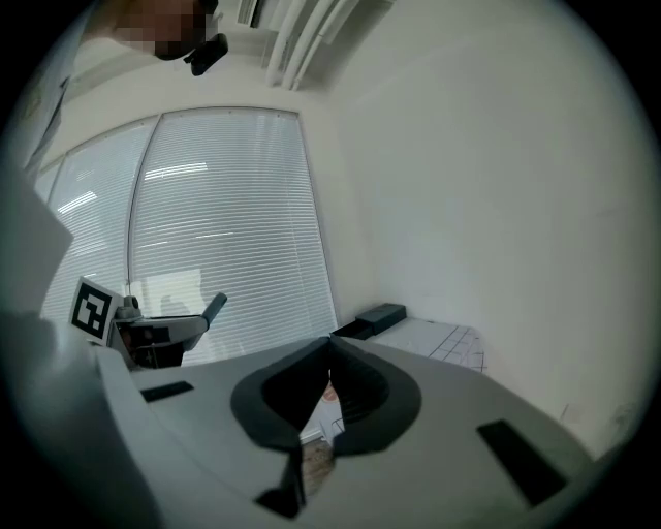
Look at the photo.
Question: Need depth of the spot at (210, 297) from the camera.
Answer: roughly 62.8 cm

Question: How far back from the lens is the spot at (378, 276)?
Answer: roughly 92.9 cm

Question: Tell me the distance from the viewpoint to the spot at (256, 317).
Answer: roughly 71.0 cm

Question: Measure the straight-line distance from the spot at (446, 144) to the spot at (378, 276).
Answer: roughly 75.4 cm

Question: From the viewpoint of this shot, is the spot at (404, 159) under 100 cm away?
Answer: yes

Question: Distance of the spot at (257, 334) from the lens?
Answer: roughly 69.9 cm

